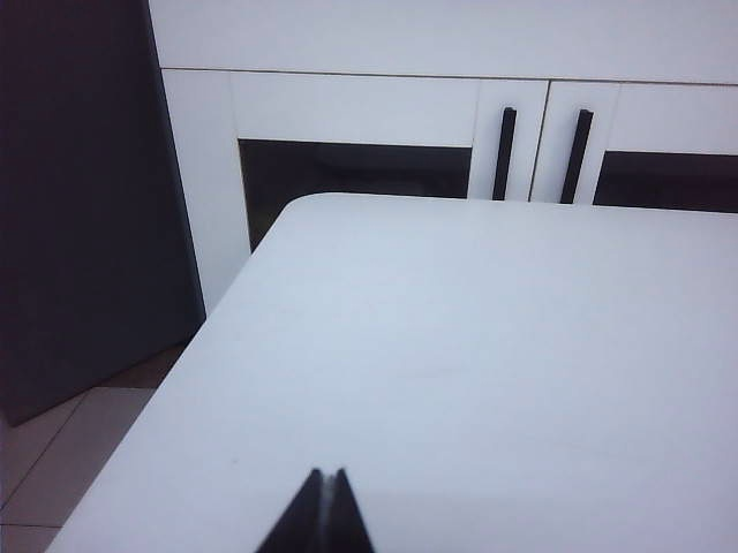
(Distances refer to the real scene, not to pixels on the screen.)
### Distance from the point at (558, 39) to the point at (488, 76)? Roughly is fine.
0.07 meters

### Is the point at (488, 76) at less than 0.9 meters from the camera?
Yes

### From the camera, how far is the point at (599, 417)? Roughly is fine.
0.27 meters

### Determine whether the point at (404, 298) is positioned farther from the camera than the point at (558, 39).
No

